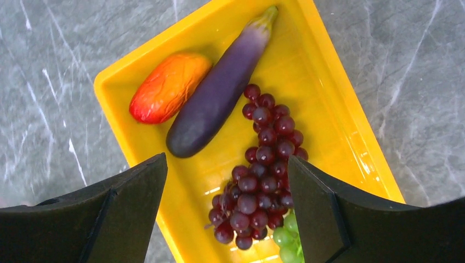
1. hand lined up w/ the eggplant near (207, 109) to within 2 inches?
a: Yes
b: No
b
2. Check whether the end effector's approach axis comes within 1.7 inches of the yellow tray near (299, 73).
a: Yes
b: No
b
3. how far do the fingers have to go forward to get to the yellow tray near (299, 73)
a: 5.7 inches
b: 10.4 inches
a
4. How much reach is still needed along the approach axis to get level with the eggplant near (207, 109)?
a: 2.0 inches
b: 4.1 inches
b
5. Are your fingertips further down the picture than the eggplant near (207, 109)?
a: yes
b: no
a
